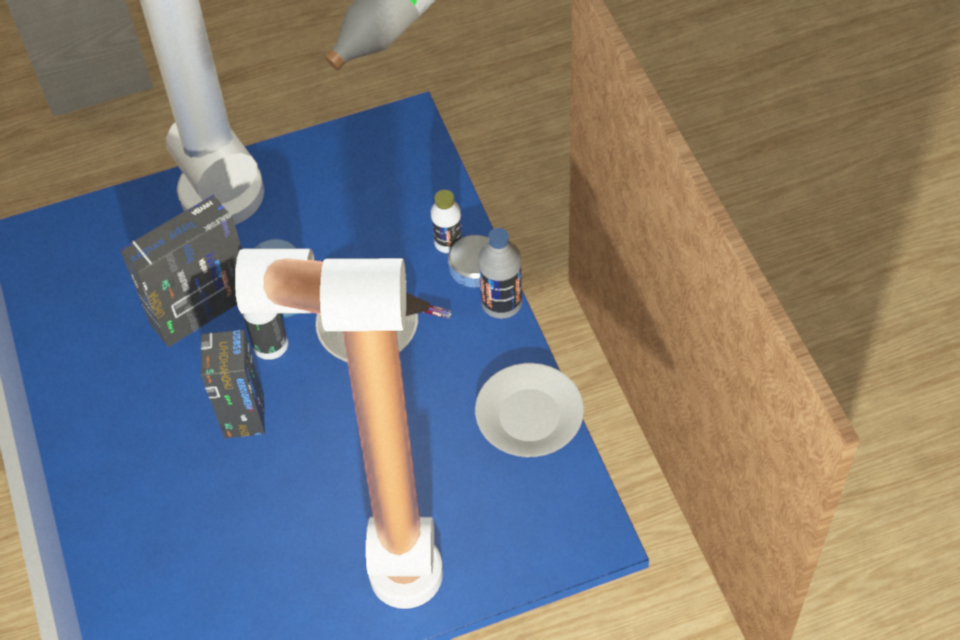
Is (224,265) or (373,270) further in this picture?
(224,265)

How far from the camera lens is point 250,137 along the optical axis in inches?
141.11

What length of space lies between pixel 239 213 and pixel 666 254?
2.350ft

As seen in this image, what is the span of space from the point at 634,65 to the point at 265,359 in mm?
753

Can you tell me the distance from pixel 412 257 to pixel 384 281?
0.827m

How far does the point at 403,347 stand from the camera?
2.303 meters

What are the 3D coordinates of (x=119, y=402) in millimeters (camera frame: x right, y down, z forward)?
(-553, 127, 2321)

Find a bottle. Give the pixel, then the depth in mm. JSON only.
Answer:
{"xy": [500, 275], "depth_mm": 2283}

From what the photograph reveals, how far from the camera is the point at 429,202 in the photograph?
2.514m

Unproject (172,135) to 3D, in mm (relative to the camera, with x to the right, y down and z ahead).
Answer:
(-496, -297, 2437)

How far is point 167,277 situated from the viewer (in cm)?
225.4

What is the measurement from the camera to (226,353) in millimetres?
2145

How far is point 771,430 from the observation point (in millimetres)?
2317

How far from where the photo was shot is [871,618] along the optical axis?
9.371 feet

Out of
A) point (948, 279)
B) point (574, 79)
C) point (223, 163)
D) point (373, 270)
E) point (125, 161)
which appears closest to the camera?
point (373, 270)

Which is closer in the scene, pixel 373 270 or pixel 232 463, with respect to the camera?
pixel 373 270

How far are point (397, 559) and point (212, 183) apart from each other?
734mm

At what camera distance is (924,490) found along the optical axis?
3000mm
